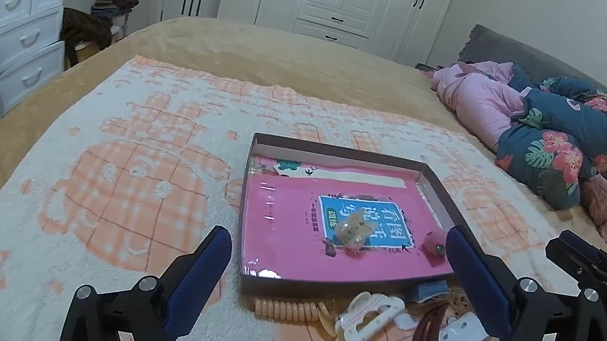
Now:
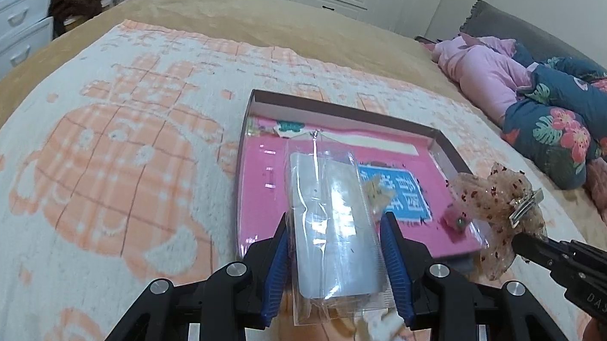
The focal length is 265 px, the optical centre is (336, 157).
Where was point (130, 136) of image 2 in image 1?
[149, 172]
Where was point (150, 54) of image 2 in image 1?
[161, 93]
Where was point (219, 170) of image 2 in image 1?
[227, 204]
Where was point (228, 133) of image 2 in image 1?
[234, 172]
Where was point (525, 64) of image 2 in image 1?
[519, 88]
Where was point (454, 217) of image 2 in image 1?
[433, 244]
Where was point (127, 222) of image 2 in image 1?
[150, 245]
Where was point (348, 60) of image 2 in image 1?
[345, 96]
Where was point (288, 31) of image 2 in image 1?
[290, 68]
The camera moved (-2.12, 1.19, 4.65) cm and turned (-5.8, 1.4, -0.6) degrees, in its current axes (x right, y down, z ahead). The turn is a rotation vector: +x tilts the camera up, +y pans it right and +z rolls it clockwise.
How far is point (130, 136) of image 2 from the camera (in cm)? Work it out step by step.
In image 1: (149, 172)
Lens distortion: too large to triangulate
Depth by eye ~ 21.9 cm
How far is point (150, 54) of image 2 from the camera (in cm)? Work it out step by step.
In image 1: (161, 93)
Lens distortion: too large to triangulate
Depth by eye ~ 36.2 cm
